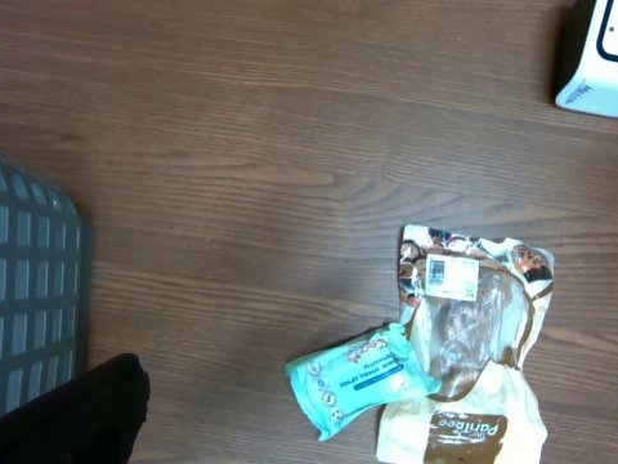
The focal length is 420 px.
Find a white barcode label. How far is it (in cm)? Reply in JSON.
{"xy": [452, 282], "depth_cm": 39.7}
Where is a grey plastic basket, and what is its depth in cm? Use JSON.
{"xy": [17, 231], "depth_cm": 28.3}
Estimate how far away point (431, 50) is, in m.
0.445
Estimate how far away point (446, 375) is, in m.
0.395
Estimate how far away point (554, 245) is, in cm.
43.2
